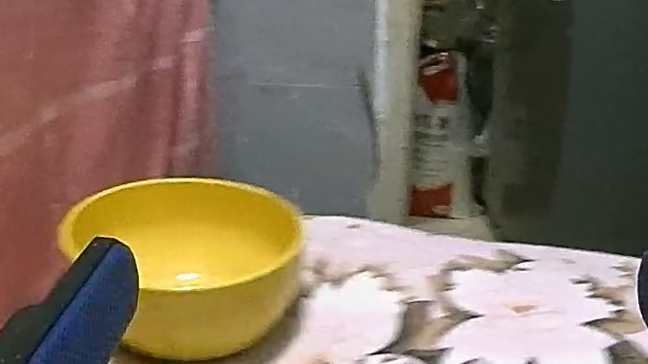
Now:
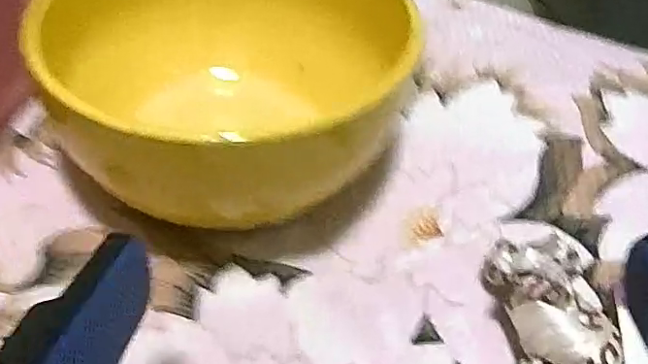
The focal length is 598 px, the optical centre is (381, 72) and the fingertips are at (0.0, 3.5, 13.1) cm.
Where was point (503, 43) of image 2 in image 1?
[382, 248]
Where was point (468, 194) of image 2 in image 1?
[348, 341]
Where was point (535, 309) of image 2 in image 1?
out of view
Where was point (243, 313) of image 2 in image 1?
out of view
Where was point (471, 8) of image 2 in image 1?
[365, 227]
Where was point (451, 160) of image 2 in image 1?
[338, 322]
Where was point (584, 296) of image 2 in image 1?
out of view
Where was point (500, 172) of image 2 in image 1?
[369, 327]
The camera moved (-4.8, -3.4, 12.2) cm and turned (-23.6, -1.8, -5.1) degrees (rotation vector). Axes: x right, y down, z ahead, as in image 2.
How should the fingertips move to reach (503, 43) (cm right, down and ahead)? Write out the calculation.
Same point in image 1: (382, 248)
Lens distortion: small
Without the rotation = (382, 248) rotated by (23.6, 1.8, 5.1) degrees = (396, -3)
Parallax in x = 396 - 503 = -107 px
Pixels from centre = 396 - 381 = 15 px
Depth = (focal length * move right - pixels from centre * move ahead) / parallax = (598 * (-4.8) - 15 * 12.2) / (-107) = (-2870.4 - 183) / (-107) = -3053.4 / (-107) = 28.5 cm
Right of the camera = (x - centre x) * depth / focal length = (503 - 381) * 28.5 / 598 = 5.8 cm
Down from the camera = (y - centre y) * depth / focal length = (43 - 72) * 28.5 / 598 = -1.4 cm
Offset = (right, down, depth) - fingertips = (5.8, -1.4, 28.5) - (0.0, 3.5, 13.1) = (5.8, -4.9, 15.4) cm
Between the fingers? no
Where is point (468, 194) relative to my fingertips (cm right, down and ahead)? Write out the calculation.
Same point in image 1: (348, 341)
Lens distortion: too large to triangulate
Depth by eye: about 21.9 cm
Right of the camera = (x - centre x) * depth / focal length = (468 - 381) * 21.9 / 598 = 3.2 cm
Down from the camera = (y - centre y) * depth / focal length = (194 - 72) * 21.9 / 598 = 4.5 cm
Offset = (right, down, depth) - fingertips = (3.2, 4.5, 21.9) - (0.0, 3.5, 13.1) = (3.2, 1.0, 8.8) cm
Between the fingers? no
